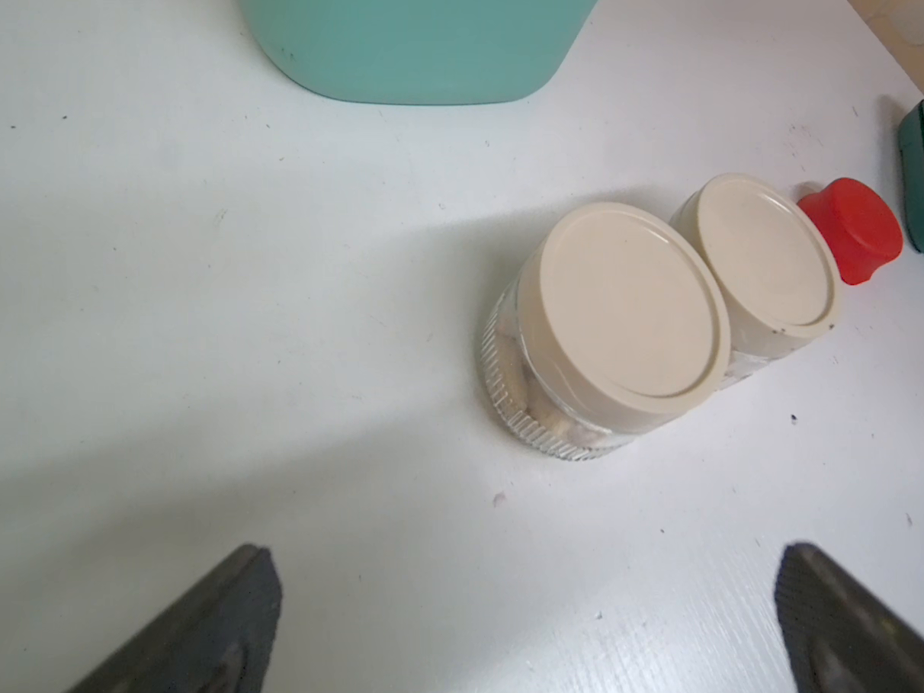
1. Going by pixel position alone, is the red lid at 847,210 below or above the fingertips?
Above.
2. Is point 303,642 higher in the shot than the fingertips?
No.
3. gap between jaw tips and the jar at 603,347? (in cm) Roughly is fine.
Roughly 8 centimetres.
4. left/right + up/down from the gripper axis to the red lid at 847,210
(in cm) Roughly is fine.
Right by 22 centimetres / down by 3 centimetres.
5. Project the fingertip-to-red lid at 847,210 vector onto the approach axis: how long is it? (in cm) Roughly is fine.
Roughly 27 centimetres.
